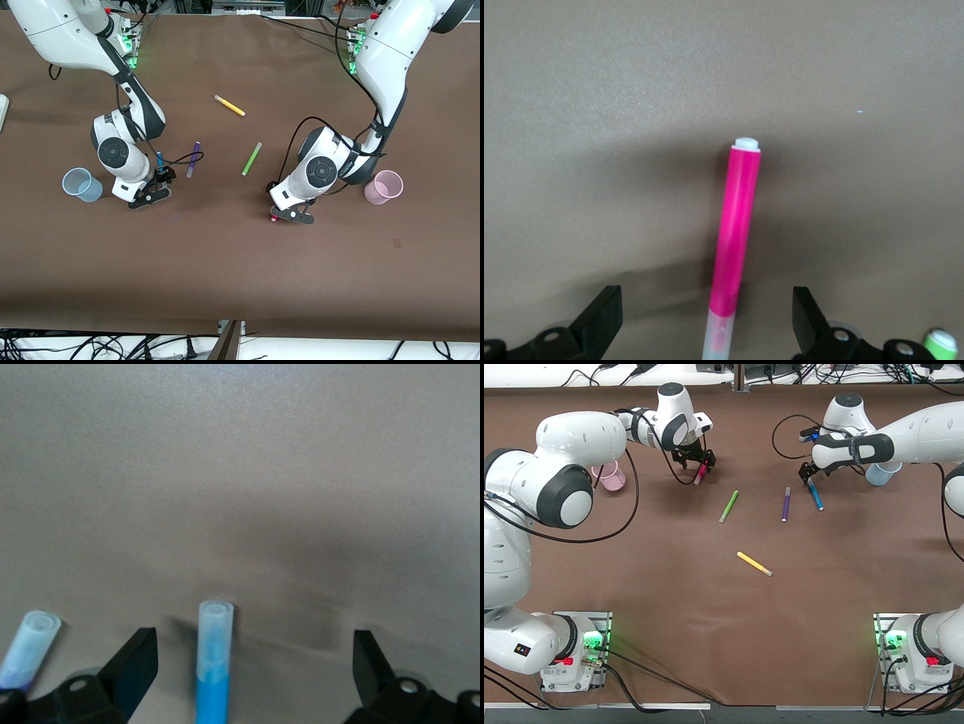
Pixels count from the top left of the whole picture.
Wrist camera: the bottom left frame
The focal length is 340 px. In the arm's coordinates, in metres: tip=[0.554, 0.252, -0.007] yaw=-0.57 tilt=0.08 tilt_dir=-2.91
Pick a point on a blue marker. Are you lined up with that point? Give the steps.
Blue marker: pixel (212, 663)
Going straight down, the gripper lands at: (259, 638)
Offset right in the image ≈ -0.020 m
Offset up in the image ≈ -0.007 m
Image right, in the arm's axes = (cos(yaw), sin(yaw)) = (cos(-0.57), sin(-0.57)) = (0.842, -0.540)
Image up, in the arm's axes = (-sin(yaw), cos(yaw)) = (0.540, 0.842)
Move = offset right × image right + offset up × image up = -0.020 × (0.842, -0.540) + (-0.007) × (0.540, 0.842) = (-0.021, 0.005) m
Target = tip + move = (0.554, 0.252) + (-0.021, 0.005) = (0.533, 0.257) m
Distance to move = √((-0.021)² + 0.005²) = 0.022 m
Lined up (within 0.02 m)? 0.022 ≥ 0.02, so no
